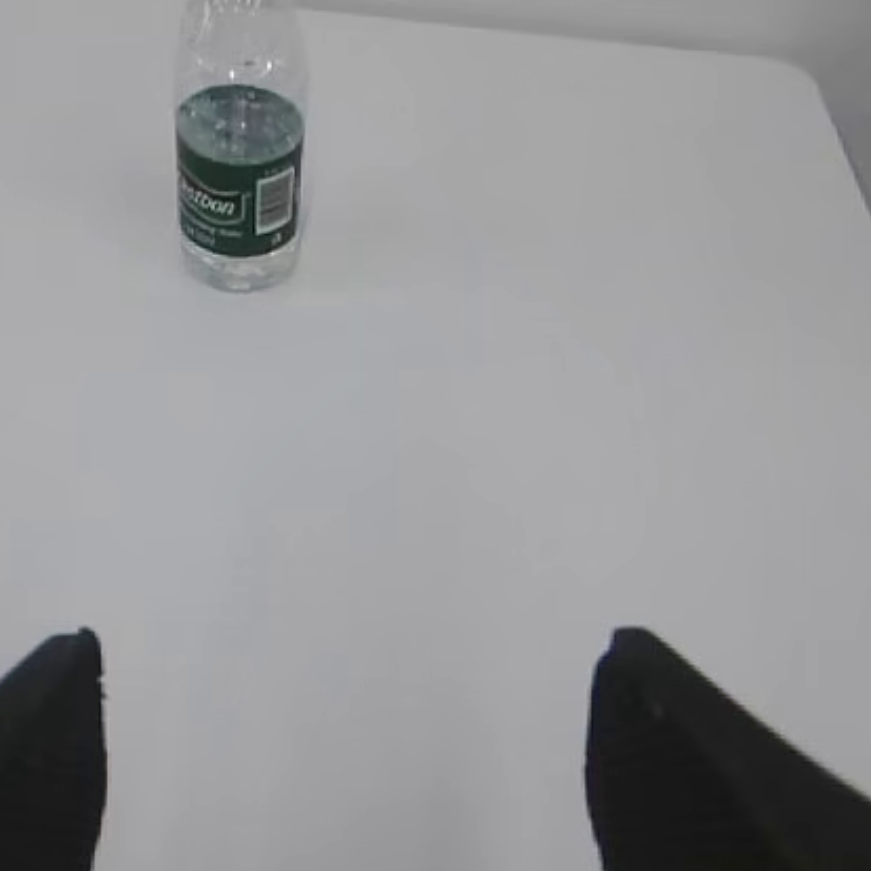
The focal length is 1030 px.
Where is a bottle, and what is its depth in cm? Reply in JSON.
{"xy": [242, 85], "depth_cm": 43.2}
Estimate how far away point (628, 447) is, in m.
0.47
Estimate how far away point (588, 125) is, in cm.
64.8
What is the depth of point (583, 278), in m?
0.55
